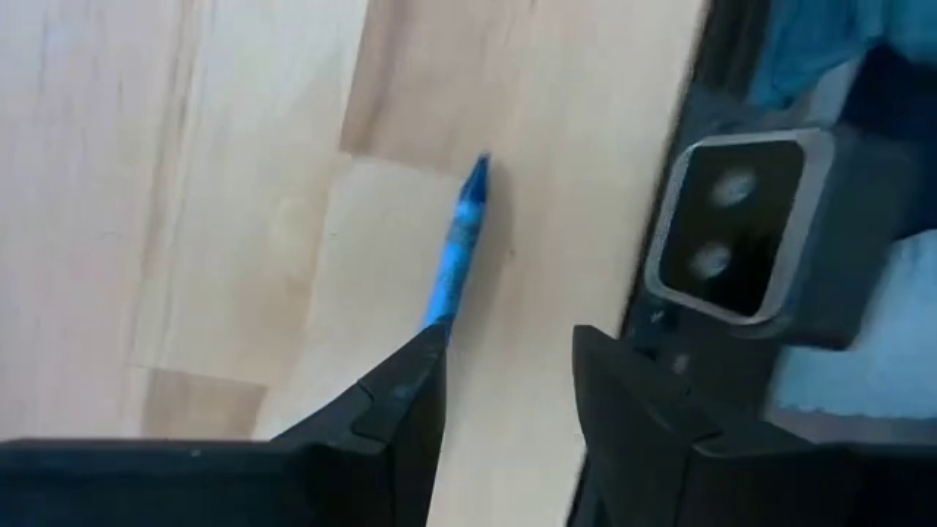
In the wrist view, how should the gripper be shifted to sit in line with the blue crayon @ (473, 196) (mm)? Digits only. Use signs: + is right and up.
[-10, 28]
How far past the fingertips, in the pointing direction, is the blue crayon @ (473, 196) (mm)? Digits only.
36
